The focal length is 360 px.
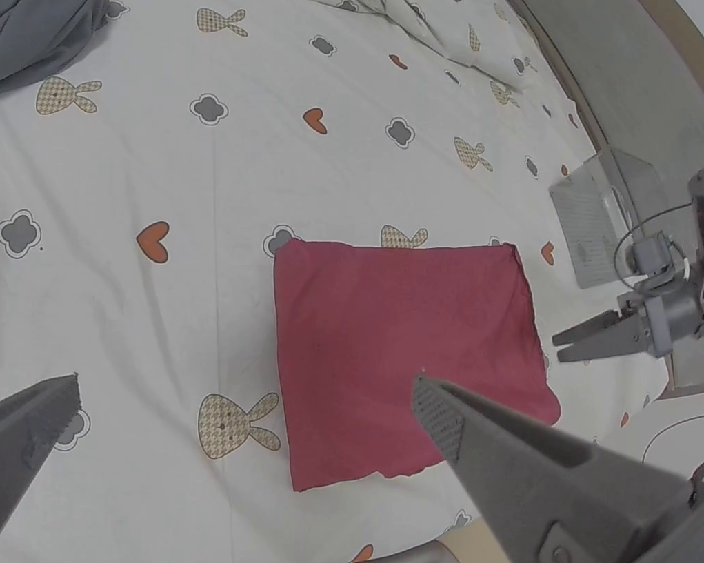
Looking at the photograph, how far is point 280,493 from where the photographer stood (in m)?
0.328

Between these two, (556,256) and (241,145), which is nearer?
(241,145)

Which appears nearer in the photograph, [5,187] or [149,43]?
[5,187]

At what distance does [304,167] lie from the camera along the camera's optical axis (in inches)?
16.73

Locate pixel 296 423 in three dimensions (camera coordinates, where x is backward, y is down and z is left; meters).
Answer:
(-0.319, 0.129, 0.044)

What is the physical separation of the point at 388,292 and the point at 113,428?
28.8 cm

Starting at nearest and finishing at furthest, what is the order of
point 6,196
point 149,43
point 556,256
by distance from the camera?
point 6,196 → point 149,43 → point 556,256

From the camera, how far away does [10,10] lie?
18.6cm

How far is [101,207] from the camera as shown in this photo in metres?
0.290

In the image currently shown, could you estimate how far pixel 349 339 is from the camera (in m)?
0.340

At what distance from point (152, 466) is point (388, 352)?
0.237 meters

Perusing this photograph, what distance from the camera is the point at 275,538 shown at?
1.037 ft

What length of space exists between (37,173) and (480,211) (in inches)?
23.89

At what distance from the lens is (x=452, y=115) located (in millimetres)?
608

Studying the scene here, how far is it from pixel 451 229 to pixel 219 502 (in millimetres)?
440

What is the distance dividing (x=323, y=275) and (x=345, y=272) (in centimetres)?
2.4

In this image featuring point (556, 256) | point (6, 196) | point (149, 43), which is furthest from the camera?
point (556, 256)

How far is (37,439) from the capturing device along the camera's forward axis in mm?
61

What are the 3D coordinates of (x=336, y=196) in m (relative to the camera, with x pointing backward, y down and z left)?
(-0.439, -0.104, 0.017)

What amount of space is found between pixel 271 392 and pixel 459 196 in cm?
39.8

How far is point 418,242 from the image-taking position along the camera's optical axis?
48.7 cm

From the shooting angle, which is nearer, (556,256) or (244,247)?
(244,247)

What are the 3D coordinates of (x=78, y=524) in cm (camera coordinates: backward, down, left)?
(-22.8, 23.0, 21.4)
